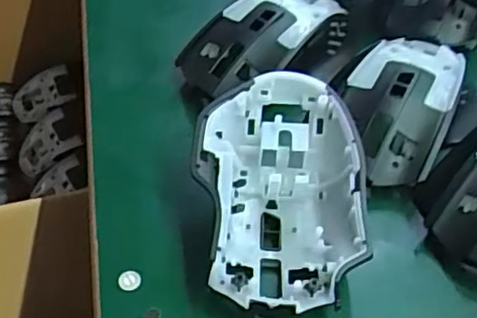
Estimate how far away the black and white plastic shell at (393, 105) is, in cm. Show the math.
Endpoints: (401, 39), (401, 186)
Actual size ~ 7.4 cm
Size in pixels = 186 - 39 = 147 px
Focal length ~ 620 px
Distance = focal length * actual size / size in pixels = 620 * 7.4 / 147 = 31.2 cm
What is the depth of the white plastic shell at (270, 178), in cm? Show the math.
Endpoints: (284, 71), (285, 311)
Actual size ~ 11.2 cm
Size in pixels = sqrt((285 - 284)**2 + (311 - 71)**2) = 240 px
Distance = focal length * actual size / size in pixels = 620 * 11.2 / 240 = 28.9 cm
